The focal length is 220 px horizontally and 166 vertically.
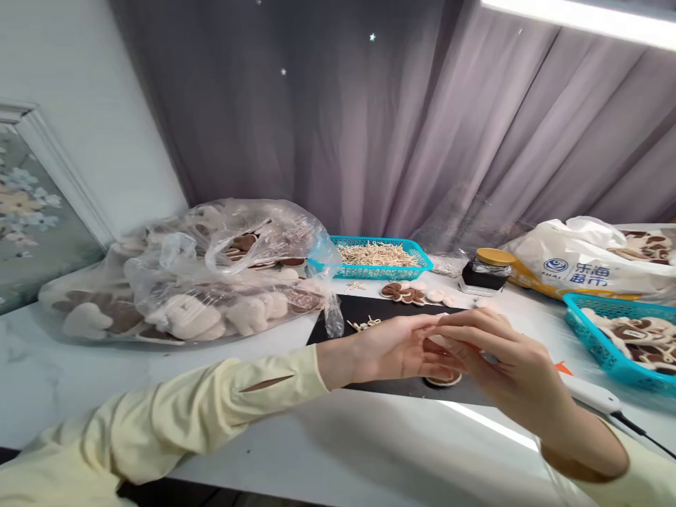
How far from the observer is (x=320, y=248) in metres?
0.484

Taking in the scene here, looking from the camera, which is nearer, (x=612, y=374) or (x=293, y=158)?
(x=612, y=374)

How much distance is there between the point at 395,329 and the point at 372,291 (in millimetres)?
269

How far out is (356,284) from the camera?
493mm

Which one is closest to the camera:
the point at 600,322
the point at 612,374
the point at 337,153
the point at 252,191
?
the point at 612,374

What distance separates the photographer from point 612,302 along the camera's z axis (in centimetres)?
37.5

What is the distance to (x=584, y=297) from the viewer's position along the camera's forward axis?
38.8 cm

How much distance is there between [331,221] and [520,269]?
0.506 metres

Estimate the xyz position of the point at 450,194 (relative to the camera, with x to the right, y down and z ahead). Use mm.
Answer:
(286, -196, 541)

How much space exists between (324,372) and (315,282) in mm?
233

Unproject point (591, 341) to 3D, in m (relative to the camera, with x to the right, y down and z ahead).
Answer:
(0.418, 0.192, 0.325)

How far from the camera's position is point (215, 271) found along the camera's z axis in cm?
34.6

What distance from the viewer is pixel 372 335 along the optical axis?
8.14 inches

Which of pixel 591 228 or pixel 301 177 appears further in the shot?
pixel 301 177

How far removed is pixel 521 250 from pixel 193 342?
0.664 meters

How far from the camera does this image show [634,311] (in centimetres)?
37.0

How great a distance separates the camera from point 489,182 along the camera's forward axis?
1.621 ft

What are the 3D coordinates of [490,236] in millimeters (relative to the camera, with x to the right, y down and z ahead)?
(346, -50, 473)

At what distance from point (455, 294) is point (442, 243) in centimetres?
23.2

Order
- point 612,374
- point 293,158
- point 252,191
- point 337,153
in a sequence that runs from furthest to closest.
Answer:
point 252,191, point 293,158, point 337,153, point 612,374

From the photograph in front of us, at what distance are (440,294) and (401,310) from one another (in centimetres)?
9.4

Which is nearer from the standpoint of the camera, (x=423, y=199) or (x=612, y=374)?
(x=612, y=374)

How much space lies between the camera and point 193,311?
0.339 m
